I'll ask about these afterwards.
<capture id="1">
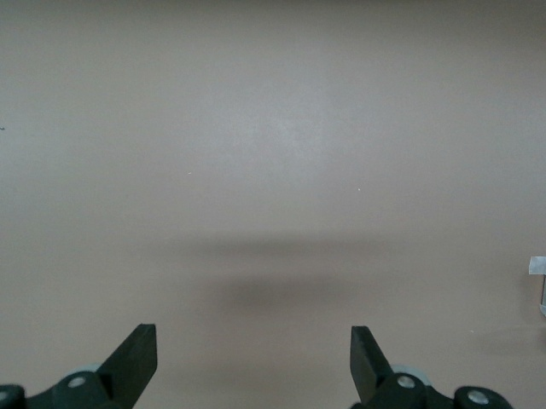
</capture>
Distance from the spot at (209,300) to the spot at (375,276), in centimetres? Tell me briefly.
It comes to 27.8 cm.
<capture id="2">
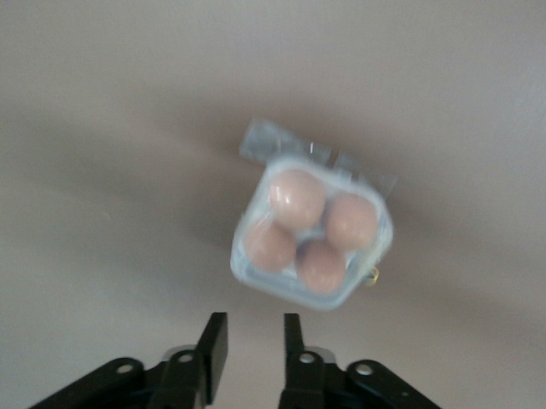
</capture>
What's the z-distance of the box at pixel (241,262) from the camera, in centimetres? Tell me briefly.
Roughly 28.0 cm from the viewpoint.
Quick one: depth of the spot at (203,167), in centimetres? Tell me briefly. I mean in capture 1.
Roughly 53.0 cm.
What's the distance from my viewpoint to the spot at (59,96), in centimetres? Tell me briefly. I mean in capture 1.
Roughly 52.2 cm from the viewpoint.
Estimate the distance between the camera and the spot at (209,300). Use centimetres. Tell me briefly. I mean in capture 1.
I'd say 55.4 cm.
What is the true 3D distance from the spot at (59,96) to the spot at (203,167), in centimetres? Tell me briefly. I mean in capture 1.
approx 25.7 cm
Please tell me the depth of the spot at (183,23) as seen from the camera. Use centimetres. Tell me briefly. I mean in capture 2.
About 22.1 cm.
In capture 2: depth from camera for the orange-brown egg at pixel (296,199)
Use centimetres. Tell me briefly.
I'd estimate 23.4 cm.
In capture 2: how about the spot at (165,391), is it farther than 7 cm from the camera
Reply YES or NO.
YES
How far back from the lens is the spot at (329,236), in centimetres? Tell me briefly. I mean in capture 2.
Depth: 25.2 cm.
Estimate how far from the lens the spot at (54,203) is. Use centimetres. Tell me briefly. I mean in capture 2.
The spot at (54,203) sits about 28.5 cm away.
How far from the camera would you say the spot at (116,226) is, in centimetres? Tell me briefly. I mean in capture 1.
That's 54.4 cm.
